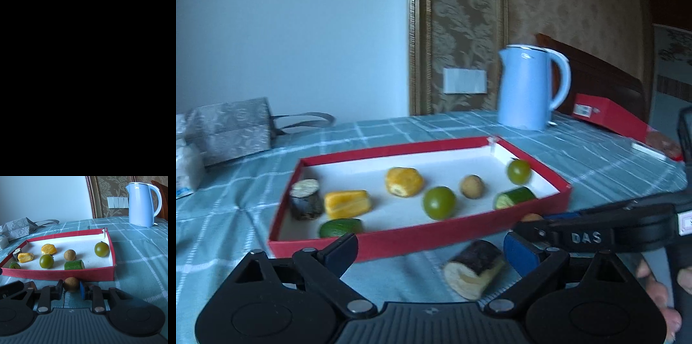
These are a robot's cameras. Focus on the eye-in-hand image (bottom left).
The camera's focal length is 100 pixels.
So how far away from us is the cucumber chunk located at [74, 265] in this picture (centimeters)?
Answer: About 17.0 cm.
